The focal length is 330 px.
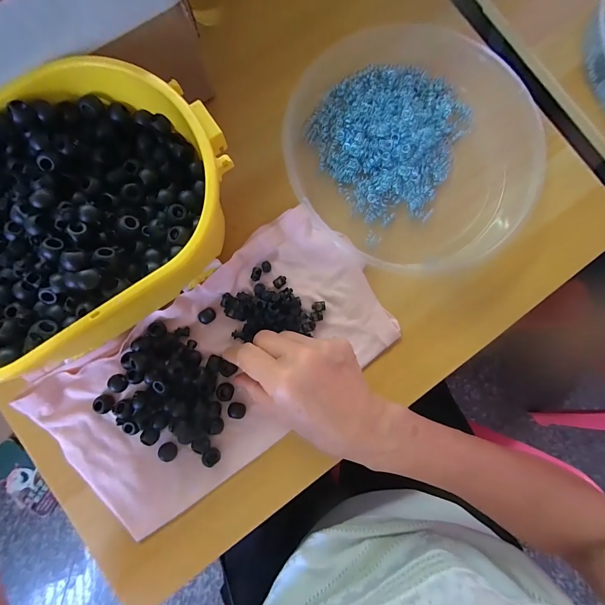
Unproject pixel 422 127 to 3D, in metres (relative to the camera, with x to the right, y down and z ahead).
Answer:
(0.113, -0.165, 0.310)

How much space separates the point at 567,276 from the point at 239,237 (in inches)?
12.60

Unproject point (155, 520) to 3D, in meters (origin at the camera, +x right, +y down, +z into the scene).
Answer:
(-0.126, 0.187, 0.282)

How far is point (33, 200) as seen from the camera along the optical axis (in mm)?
213

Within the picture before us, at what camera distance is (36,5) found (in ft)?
0.623

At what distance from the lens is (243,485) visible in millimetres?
293

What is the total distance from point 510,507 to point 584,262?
24.3 cm

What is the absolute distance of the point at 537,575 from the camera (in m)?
0.298

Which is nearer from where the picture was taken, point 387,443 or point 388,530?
point 387,443

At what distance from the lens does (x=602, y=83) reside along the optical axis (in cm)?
33.7

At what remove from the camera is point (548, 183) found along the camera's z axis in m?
0.342

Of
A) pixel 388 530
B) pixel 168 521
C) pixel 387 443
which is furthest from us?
pixel 388 530

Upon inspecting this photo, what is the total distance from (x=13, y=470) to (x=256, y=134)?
1.007m

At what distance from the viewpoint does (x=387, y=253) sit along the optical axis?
1.062 ft

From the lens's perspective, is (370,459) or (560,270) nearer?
(370,459)

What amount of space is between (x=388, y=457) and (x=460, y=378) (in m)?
0.677

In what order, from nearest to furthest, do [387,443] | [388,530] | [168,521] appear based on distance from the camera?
[387,443] → [168,521] → [388,530]

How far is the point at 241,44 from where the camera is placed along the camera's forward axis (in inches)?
12.75

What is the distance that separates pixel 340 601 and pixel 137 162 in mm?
385

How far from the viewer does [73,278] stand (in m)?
0.209

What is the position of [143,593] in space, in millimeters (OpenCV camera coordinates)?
(-137, 250, 283)

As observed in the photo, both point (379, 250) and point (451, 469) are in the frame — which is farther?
point (379, 250)

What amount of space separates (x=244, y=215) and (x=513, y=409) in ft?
2.775
